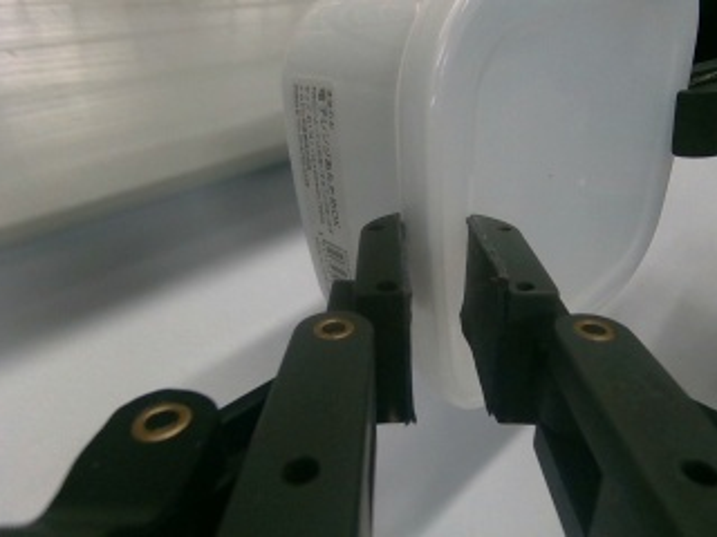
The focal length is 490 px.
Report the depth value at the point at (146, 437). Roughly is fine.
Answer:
Estimated at 6 centimetres.
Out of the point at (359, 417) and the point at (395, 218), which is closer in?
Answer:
The point at (359, 417) is the nearer one.
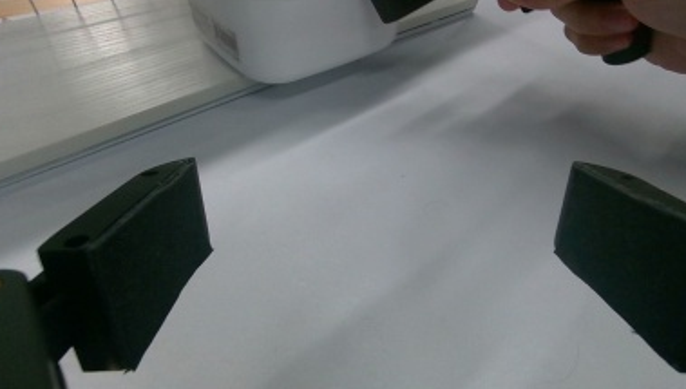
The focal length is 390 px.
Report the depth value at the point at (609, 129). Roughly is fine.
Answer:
Estimated at 25 centimetres.
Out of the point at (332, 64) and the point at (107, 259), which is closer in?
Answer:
The point at (107, 259) is the nearer one.
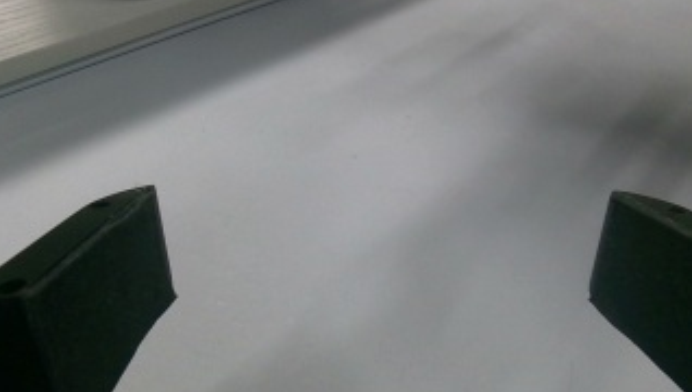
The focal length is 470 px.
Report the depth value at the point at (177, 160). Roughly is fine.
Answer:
Estimated at 18 centimetres.
